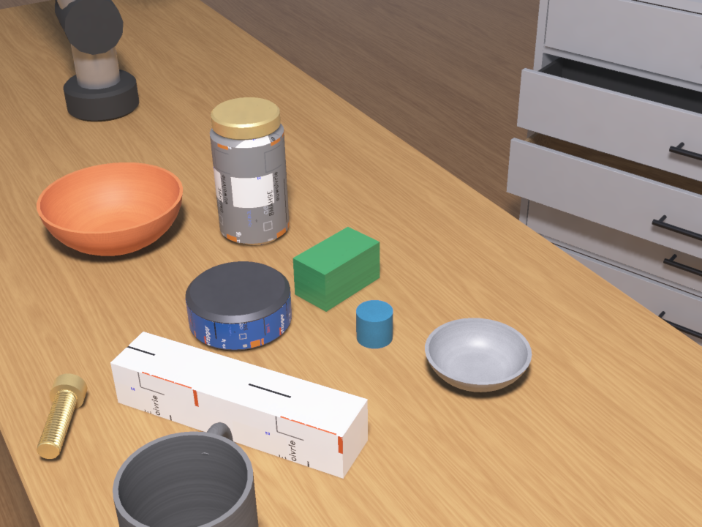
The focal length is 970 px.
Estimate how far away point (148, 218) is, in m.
0.936
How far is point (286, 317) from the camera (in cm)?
78.1
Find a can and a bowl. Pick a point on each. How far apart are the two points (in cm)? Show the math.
Can: at (238, 306), depth ≈ 76.2 cm
Bowl: at (477, 353), depth ≈ 75.8 cm
Difference across the image ≈ 19.1 cm
Depth difference = 76.2 - 75.8 = 0.4 cm
Total distance = sqrt(difference across the image^2 + depth difference^2) = sqrt(19.1^2 + 0.4^2) = 19.1 cm
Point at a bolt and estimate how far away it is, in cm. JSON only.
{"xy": [61, 413], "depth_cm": 68.6}
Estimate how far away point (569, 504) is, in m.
0.633
